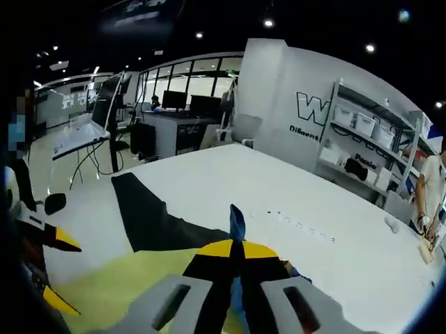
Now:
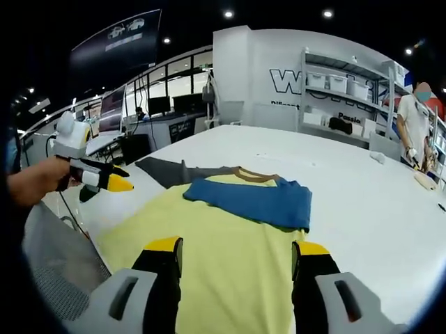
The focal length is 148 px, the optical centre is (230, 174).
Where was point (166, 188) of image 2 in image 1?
[133, 249]
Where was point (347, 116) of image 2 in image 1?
[363, 159]
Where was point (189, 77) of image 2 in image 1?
[212, 79]
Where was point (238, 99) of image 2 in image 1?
[257, 115]
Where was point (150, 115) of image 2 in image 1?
[164, 108]
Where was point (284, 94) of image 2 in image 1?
[306, 122]
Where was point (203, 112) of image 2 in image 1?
[217, 119]
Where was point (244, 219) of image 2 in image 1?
out of view
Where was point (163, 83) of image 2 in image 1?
[186, 78]
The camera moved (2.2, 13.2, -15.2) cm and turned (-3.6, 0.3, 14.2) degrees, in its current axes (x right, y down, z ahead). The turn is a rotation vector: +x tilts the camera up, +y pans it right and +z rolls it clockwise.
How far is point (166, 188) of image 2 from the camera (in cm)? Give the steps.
In image 1: (133, 249)
Lens distortion: too large to triangulate
Depth ≈ 37.6 cm
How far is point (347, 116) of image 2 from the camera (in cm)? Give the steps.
In image 1: (363, 159)
Lens distortion: too large to triangulate
Depth ≈ 184.5 cm
